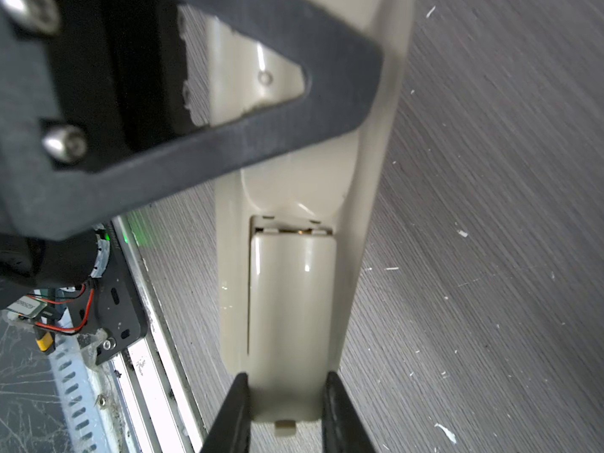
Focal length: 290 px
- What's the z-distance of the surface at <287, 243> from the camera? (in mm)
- Approximately 73 millimeters
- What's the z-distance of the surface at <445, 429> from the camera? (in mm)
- Approximately 213 millimeters
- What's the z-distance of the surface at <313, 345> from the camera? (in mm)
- Approximately 81 millimeters
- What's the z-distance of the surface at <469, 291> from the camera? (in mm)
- Approximately 220 millimeters
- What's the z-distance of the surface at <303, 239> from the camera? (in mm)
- Approximately 73 millimeters
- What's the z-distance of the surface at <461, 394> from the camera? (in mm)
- Approximately 214 millimeters
